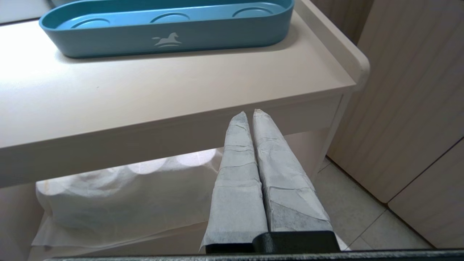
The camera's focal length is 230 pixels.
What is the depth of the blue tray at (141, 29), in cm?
37.2
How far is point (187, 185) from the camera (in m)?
0.64
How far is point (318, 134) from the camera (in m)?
0.45
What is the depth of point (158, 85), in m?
0.34
